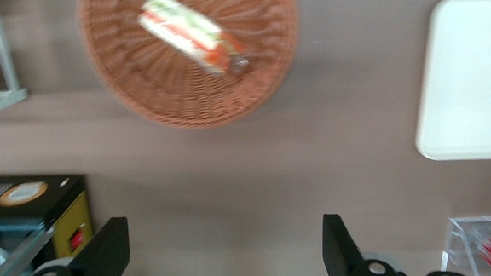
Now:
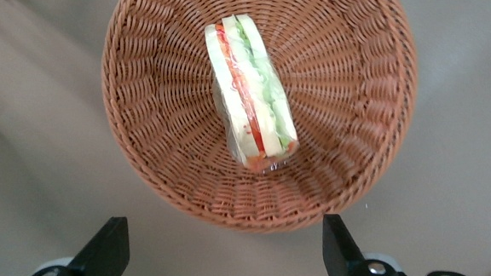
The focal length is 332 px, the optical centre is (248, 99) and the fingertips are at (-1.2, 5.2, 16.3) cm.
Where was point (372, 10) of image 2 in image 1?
out of view
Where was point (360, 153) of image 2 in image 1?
[279, 14]
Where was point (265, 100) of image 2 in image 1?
[192, 25]
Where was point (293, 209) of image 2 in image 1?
[270, 75]
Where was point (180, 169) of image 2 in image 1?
[196, 107]
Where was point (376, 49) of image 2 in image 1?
out of view
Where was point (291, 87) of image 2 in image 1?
[215, 11]
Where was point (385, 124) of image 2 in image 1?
out of view
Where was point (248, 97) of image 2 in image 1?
[184, 32]
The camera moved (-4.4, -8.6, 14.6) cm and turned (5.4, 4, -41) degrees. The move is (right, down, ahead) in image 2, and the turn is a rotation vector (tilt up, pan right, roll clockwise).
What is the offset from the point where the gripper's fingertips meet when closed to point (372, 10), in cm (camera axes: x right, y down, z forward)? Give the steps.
In image 1: out of view, so can't triangulate
Depth ~ 29.7 cm
Right of the camera ~ 11.3 cm
Down from the camera ~ -8.0 cm
Offset = (right, down, depth) - fingertips = (11.3, -8.0, 29.7) - (-1.2, 5.2, 16.3) = (12.5, -13.2, 13.4) cm
Would the fingertips close on that exact spot? no
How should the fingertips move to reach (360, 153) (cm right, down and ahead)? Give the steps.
In image 1: (279, 14)
Lens distortion: small
Without the rotation = (279, 14) rotated by (-5.4, -4, 41) degrees = (294, 77)
Shift in y = 77 - 153 = -76 px
Pixels from centre = 77 - 99 = -22 px
Depth = (focal length * move down - pixels from centre * move ahead) / shift = (332 * (-8.6) - (-22) * 14.6) / (-76) = (-2855.2 - (-321.2)) / (-76) = -2534 / (-76) = 33.3 cm
Right of the camera = (x - centre x) * depth / focal length = (360 - 248) * 33.3 / 332 = 11.2 cm
Down from the camera = (y - centre y) * depth / focal length = (153 - 99) * 33.3 / 332 = 5.4 cm
Offset = (right, down, depth) - fingertips = (11.2, 5.4, 33.3) - (-1.2, 5.2, 16.3) = (12.4, 0.2, 17.0) cm
Would the fingertips close on that exact spot? no
